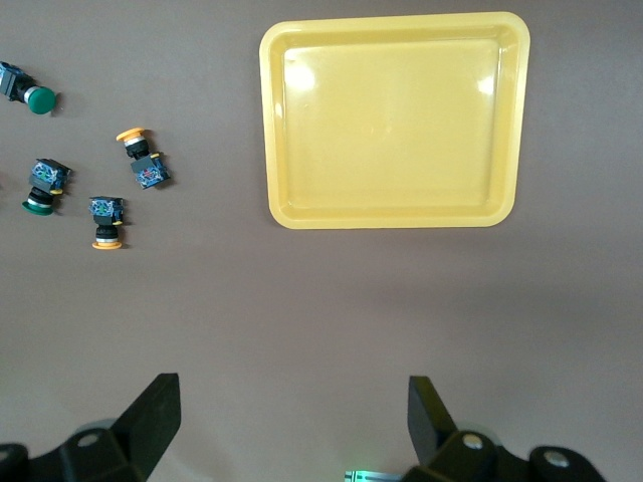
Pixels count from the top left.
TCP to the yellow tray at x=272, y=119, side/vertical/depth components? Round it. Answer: Left by 0.05 m, then up by 0.18 m, then forward by 0.38 m.
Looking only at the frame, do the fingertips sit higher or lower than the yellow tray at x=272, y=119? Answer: Lower.
